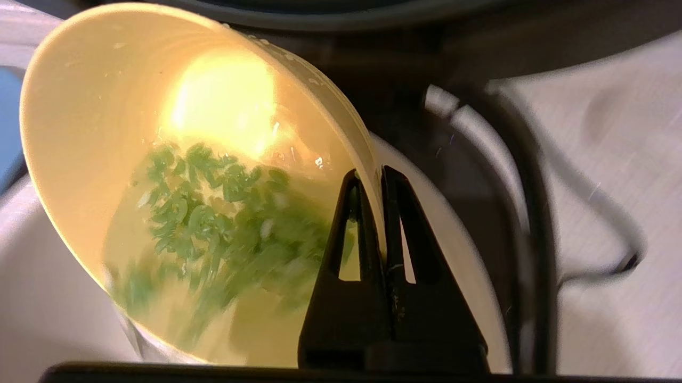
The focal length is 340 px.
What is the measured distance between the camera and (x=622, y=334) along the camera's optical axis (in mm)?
264

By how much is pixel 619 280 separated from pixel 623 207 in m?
0.063

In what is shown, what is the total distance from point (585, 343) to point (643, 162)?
166 millimetres

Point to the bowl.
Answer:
(106, 132)

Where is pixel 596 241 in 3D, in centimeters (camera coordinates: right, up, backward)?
(21.2, -4.5, -28.6)

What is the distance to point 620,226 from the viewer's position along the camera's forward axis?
11.33 inches

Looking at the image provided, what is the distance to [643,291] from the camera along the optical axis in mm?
272

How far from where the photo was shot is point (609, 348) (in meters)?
0.262

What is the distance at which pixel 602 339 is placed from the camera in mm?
264

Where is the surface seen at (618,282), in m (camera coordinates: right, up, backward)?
(0.222, -0.076, -0.275)

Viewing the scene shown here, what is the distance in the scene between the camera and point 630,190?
11.63 inches

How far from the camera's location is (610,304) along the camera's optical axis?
10.67 inches

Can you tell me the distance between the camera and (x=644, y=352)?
26.0cm
